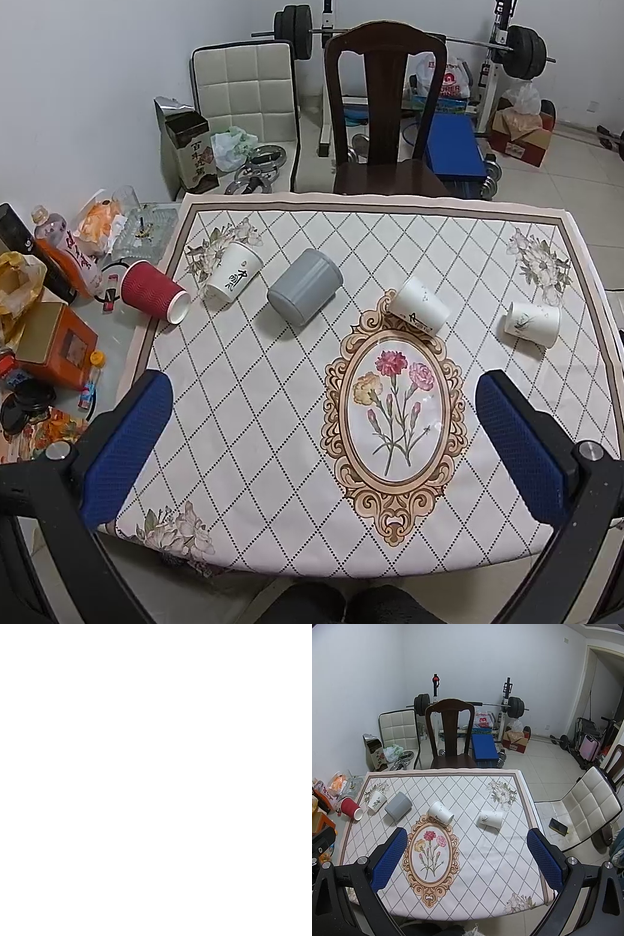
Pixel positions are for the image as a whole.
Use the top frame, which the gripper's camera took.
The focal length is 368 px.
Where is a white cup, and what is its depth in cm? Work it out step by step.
Pixel: (418, 305)
Endpoints: (409, 324), (430, 291)
Apparent span = sqrt((430 - 409)^2 + (324 - 291)^2) = 39 px
True span ≈ 6.2 cm
Depth = focal length * true span / apparent span = 368 * 6.2 / 39 = 58.5 cm
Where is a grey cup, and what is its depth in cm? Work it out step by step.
Pixel: (304, 287)
Endpoints: (279, 314), (332, 260)
Apparent span = sqrt((332 - 279)^2 + (314 - 260)^2) = 76 px
True span ≈ 12.0 cm
Depth = focal length * true span / apparent span = 368 * 12.0 / 76 = 58.1 cm
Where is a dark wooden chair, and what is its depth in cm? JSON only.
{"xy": [382, 110], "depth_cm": 123.9}
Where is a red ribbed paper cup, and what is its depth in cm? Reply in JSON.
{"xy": [152, 290], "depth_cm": 57.1}
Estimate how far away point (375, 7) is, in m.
1.779
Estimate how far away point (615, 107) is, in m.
2.060
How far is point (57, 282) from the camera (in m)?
0.583
